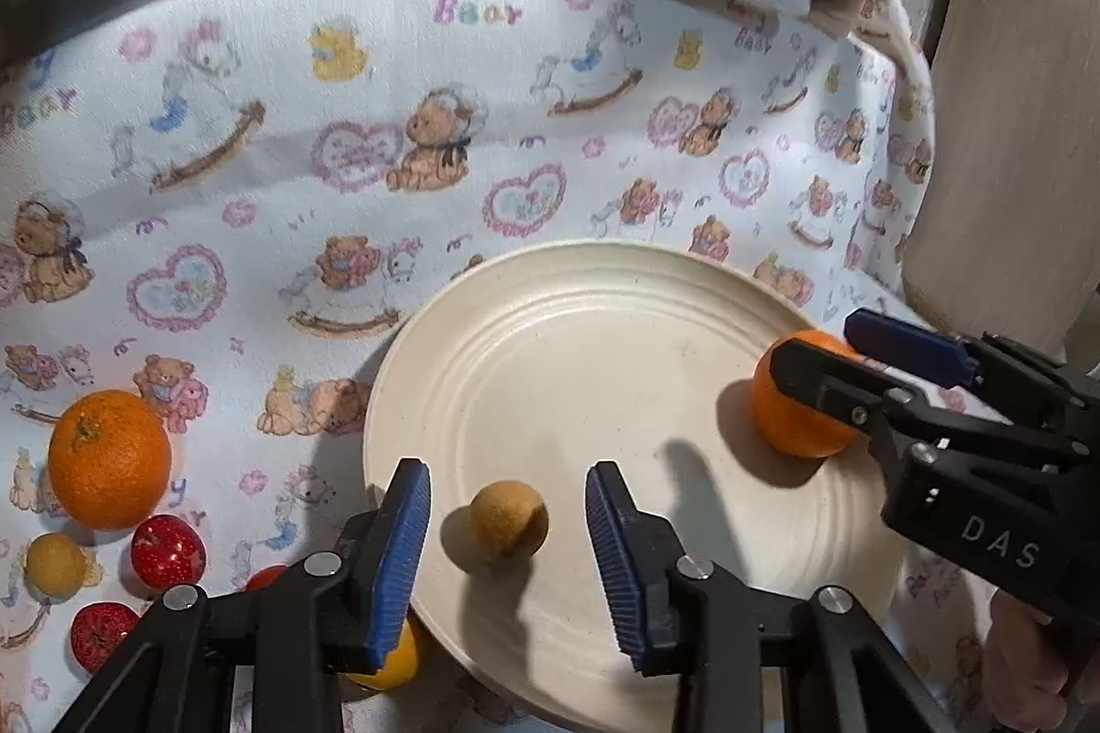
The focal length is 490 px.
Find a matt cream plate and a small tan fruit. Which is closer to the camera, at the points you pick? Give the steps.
Matt cream plate: pixel (585, 325), depth ≈ 20.1 cm
Small tan fruit: pixel (507, 519), depth ≈ 12.8 cm
Comparison: 12.8 < 20.1
Answer: small tan fruit
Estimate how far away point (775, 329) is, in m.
0.201
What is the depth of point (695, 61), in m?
0.165
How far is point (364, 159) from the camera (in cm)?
14.2
